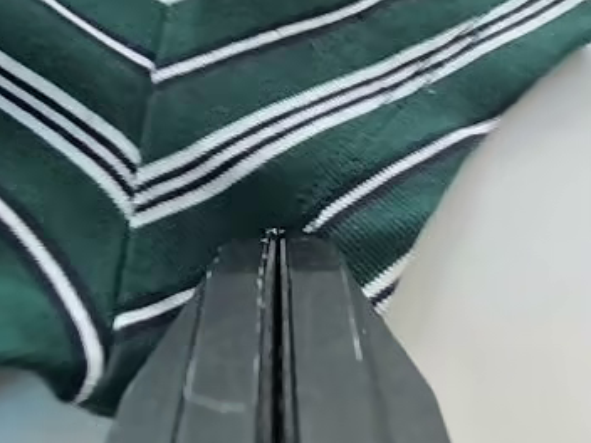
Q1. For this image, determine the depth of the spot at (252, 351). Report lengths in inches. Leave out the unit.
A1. 2.5

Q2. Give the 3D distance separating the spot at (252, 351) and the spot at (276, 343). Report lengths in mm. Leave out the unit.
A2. 7

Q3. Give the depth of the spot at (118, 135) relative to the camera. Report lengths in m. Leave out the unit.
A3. 0.100

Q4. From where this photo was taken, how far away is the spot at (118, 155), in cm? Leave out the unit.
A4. 9.9

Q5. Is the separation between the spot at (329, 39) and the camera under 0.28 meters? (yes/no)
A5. yes

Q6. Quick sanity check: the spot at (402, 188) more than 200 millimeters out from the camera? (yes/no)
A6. no

